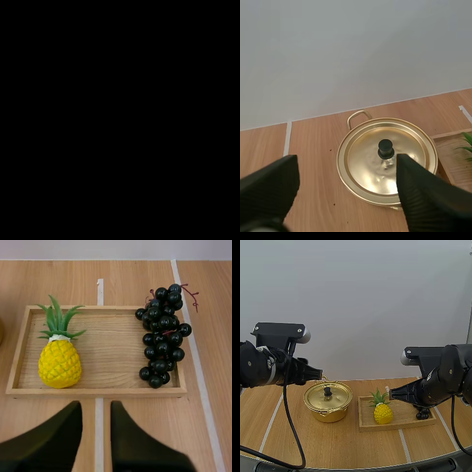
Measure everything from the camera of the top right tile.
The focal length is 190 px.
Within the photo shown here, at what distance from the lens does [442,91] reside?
512 millimetres

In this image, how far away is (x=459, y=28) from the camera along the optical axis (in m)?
0.382

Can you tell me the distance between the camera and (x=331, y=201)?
1.157 ft

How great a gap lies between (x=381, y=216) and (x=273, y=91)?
0.348 meters

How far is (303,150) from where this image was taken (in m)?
0.443

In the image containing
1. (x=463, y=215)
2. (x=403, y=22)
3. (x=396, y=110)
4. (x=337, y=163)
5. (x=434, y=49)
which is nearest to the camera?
(x=463, y=215)

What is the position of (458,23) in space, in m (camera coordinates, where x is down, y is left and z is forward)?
(-0.192, -0.213, 0.374)

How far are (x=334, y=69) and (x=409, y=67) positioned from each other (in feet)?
0.581

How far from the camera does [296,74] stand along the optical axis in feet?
1.363

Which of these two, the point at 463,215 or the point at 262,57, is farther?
the point at 262,57

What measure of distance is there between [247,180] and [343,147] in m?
0.269

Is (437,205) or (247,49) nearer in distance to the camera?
(437,205)

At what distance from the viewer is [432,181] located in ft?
0.249

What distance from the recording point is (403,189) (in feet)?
0.316

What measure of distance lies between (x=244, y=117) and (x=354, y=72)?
0.299 metres

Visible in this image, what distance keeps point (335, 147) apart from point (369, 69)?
19.6cm

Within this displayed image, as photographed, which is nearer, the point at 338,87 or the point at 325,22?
the point at 325,22

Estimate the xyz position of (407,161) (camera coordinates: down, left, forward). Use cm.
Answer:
(2.4, -2.7, 10.0)

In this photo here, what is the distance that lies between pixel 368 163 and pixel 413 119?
0.670 ft

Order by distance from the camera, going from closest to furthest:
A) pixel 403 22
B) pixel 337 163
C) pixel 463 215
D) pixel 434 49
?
pixel 463 215
pixel 337 163
pixel 403 22
pixel 434 49

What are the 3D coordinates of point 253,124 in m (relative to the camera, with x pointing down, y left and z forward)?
(0.022, 0.267, 0.505)

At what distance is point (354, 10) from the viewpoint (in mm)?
332

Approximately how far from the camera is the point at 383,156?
31.4 centimetres
